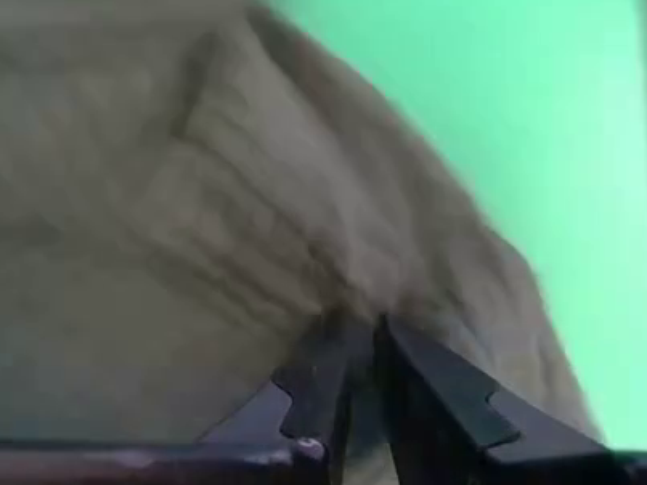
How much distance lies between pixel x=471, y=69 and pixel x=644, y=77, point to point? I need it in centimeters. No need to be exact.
The distance is about 4 centimeters.

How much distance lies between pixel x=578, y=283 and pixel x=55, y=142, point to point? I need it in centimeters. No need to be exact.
The distance is about 11 centimeters.

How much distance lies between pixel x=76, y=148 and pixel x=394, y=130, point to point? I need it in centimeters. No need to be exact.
The distance is about 6 centimeters.

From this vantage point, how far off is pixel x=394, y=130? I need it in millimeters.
The depth is 103 millimeters.

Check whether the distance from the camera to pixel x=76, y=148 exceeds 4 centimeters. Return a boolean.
True

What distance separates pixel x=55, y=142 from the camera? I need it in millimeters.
91 millimeters, roughly.

